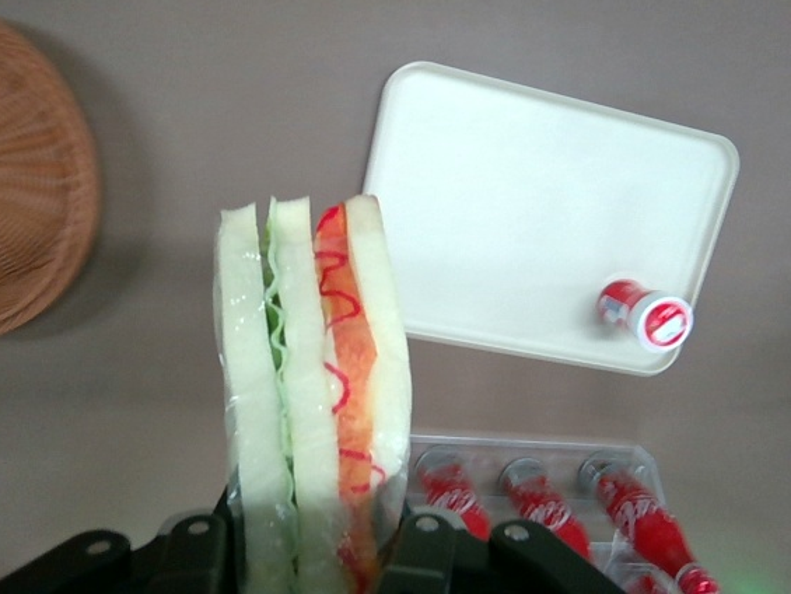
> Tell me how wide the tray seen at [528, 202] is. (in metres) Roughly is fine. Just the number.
0.27
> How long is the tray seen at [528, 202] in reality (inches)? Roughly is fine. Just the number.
15
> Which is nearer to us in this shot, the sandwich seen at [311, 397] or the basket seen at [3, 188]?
sandwich
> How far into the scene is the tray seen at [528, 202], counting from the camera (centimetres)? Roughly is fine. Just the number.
55
